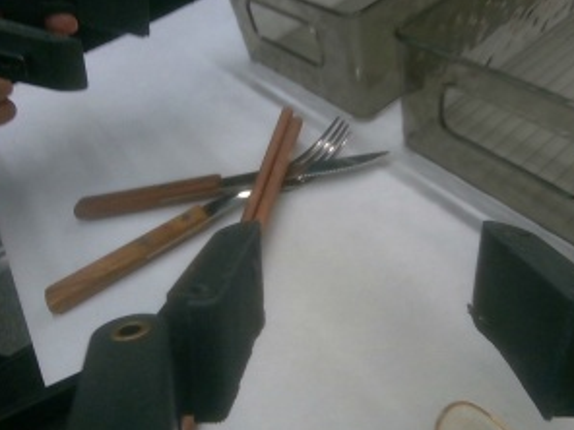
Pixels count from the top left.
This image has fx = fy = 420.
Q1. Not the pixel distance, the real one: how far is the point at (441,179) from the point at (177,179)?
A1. about 0.174 metres

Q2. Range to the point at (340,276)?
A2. about 0.219 metres

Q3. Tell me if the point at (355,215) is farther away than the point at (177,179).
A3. no

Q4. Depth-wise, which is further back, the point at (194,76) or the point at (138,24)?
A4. the point at (194,76)

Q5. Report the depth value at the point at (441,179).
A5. about 0.243 metres

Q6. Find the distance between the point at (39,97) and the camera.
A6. about 0.411 metres

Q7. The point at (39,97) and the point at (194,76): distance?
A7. about 0.150 metres

